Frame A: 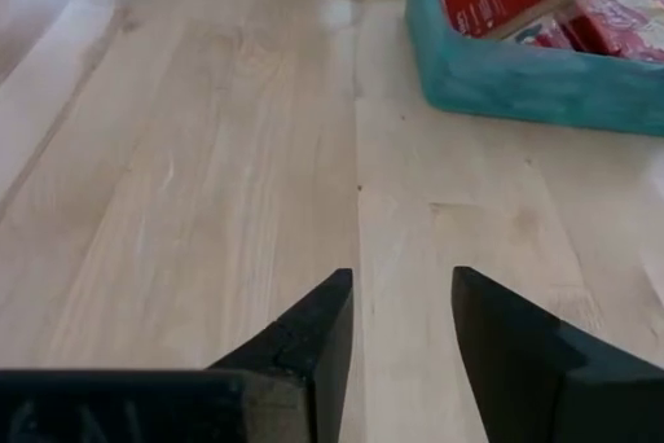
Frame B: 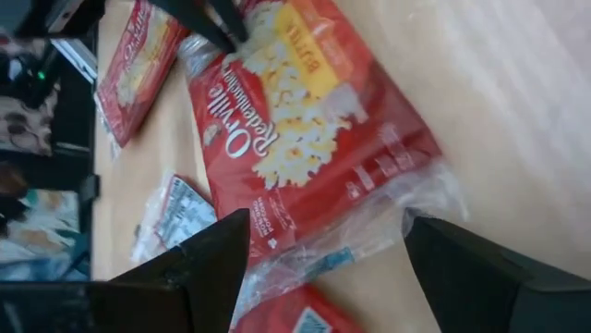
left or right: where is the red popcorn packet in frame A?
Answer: Right
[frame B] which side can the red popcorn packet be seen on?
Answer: Left
